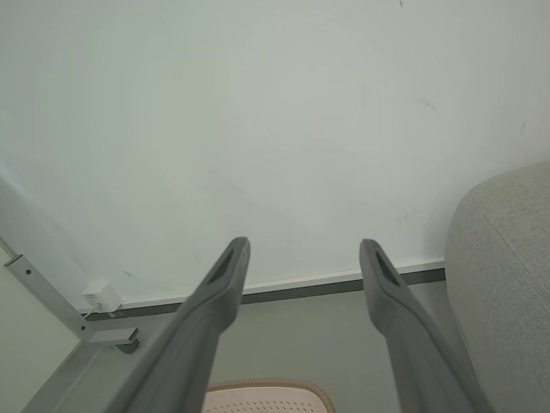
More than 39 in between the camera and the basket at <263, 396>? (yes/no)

no

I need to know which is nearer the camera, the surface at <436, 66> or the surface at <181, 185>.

the surface at <436, 66>

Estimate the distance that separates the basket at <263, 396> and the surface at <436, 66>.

24.8 in

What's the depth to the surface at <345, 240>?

25.9 in

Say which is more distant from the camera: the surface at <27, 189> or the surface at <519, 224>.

the surface at <27, 189>

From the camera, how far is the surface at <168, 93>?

23.1 in

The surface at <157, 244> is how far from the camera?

31.8 in

